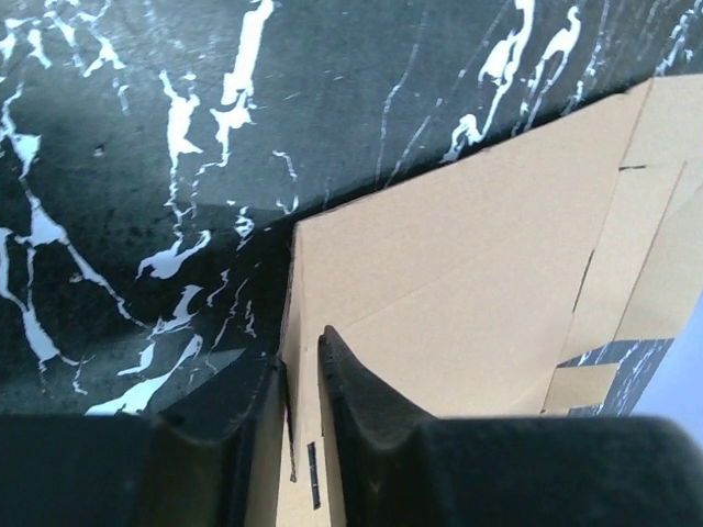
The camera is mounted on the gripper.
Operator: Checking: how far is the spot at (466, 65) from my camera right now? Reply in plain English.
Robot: From where the picture was taken, the spot at (466, 65) is about 18.5 centimetres away.
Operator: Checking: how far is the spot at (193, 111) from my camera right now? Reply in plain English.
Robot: From where the picture was taken, the spot at (193, 111) is about 12.2 centimetres away.
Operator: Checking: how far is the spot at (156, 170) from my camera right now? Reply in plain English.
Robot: From where the picture was taken, the spot at (156, 170) is about 12.1 centimetres away.
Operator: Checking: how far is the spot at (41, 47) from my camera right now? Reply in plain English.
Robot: From where the picture was taken, the spot at (41, 47) is about 9.3 centimetres away.
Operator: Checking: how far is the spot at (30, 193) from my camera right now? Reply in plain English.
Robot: From where the picture was taken, the spot at (30, 193) is about 10.3 centimetres away.
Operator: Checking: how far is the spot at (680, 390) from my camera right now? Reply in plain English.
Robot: From where the picture was taken, the spot at (680, 390) is about 79.2 centimetres away.
